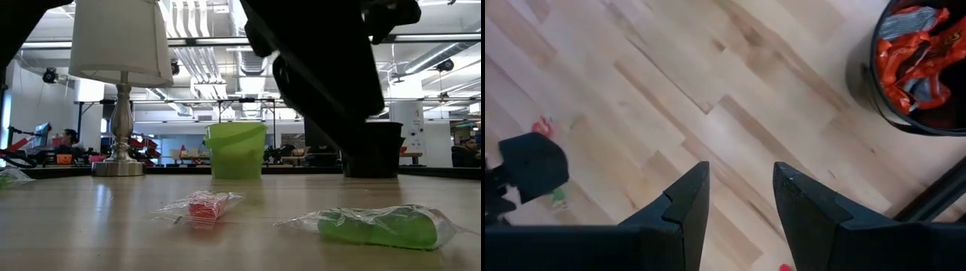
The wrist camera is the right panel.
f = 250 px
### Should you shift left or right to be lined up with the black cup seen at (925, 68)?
The answer is right.

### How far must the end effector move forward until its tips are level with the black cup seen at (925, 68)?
The black cup seen at (925, 68) is 182 millimetres ahead.

